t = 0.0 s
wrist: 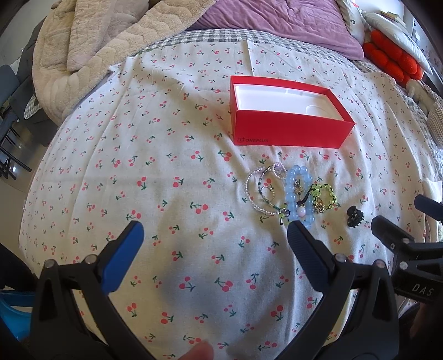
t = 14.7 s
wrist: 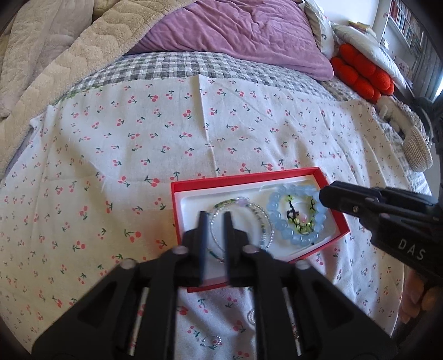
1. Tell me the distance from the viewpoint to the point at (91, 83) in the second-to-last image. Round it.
35 cm
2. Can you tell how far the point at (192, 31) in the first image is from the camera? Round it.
43 cm
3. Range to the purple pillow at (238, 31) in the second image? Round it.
39 cm
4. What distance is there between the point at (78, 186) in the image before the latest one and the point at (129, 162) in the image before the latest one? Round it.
11 cm
